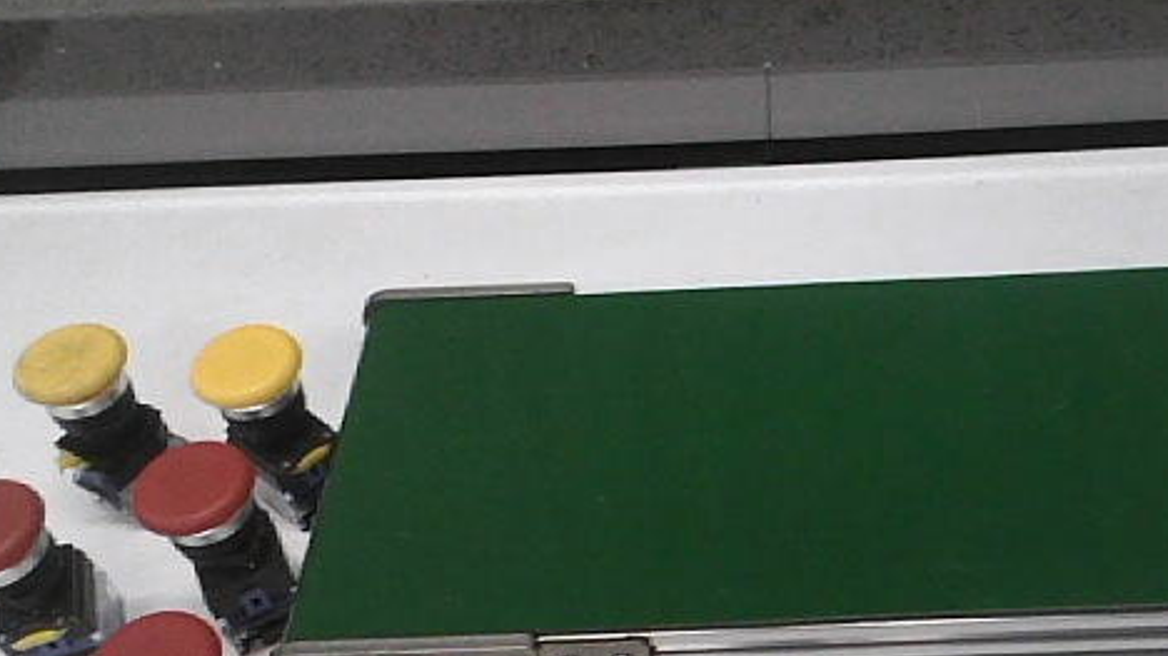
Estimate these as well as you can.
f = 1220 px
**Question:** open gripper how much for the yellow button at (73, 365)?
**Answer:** About 0.037 m

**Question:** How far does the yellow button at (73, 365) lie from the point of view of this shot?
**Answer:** About 0.435 m

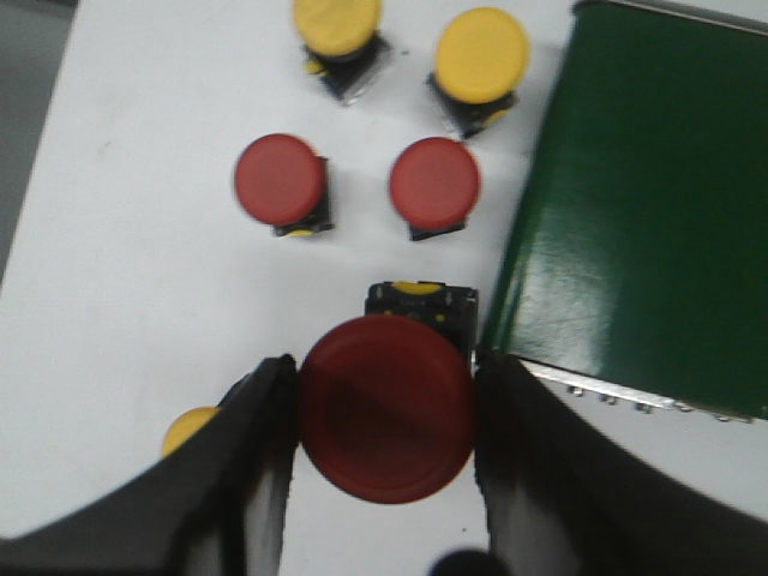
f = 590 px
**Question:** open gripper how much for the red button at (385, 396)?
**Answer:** About 0.035 m

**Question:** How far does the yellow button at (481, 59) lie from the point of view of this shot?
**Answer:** About 0.241 m

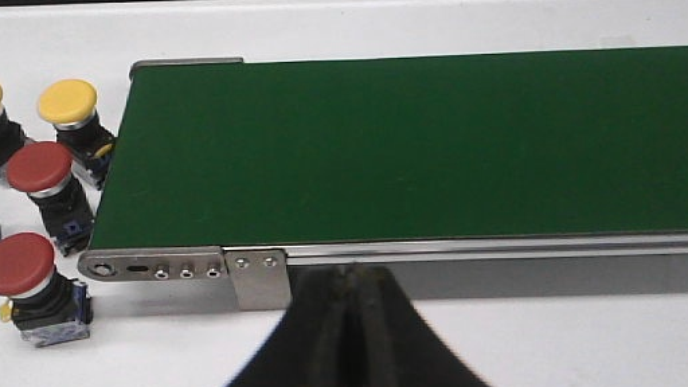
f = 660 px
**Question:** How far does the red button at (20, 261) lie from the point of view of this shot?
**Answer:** About 0.357 m

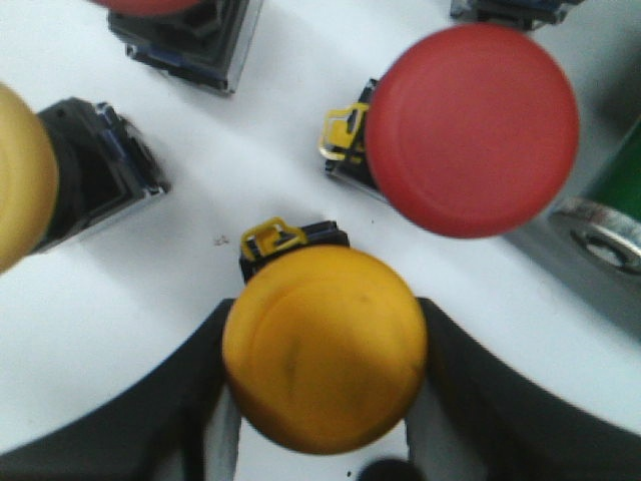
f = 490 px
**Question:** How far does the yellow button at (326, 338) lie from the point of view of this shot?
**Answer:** About 0.091 m

